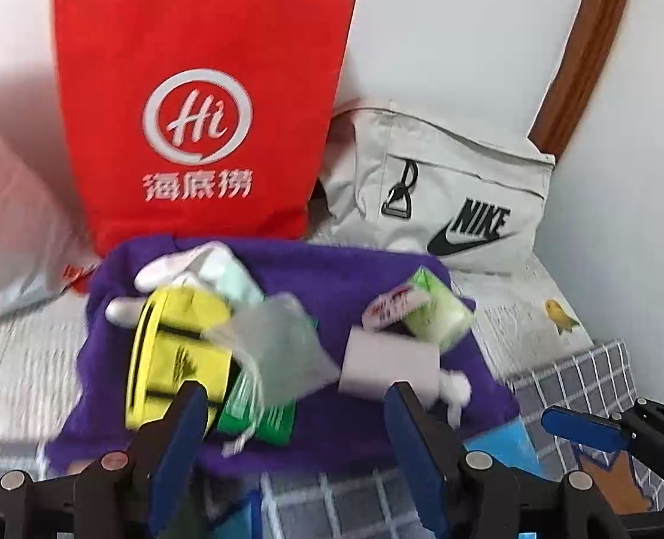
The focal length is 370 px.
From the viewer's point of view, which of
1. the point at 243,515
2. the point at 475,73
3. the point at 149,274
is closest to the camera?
the point at 243,515

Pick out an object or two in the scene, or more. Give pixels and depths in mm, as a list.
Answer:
- red paper bag [206,119]: 261 mm
- purple towel [362,262]: 381 mm

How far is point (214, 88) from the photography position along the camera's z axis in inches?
9.62

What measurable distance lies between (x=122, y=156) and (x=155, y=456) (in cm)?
26.8

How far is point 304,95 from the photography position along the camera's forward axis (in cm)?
27.5

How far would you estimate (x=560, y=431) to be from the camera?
17.4cm

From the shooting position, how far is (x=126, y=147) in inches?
9.97

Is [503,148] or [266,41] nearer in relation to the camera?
[266,41]

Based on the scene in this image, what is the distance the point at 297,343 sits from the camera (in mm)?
301

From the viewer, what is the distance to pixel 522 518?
0.06m

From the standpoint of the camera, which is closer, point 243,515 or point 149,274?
point 243,515

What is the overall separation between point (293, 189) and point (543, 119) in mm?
535

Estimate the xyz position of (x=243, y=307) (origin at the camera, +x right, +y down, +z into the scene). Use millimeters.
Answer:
(-74, 31, 301)

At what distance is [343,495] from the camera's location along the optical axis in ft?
0.78

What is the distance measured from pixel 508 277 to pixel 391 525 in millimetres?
379

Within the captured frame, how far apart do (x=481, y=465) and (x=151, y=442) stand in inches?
3.13

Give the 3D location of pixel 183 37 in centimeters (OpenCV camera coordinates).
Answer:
(-9.9, -16.7, 20.7)

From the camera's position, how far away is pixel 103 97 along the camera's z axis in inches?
8.49
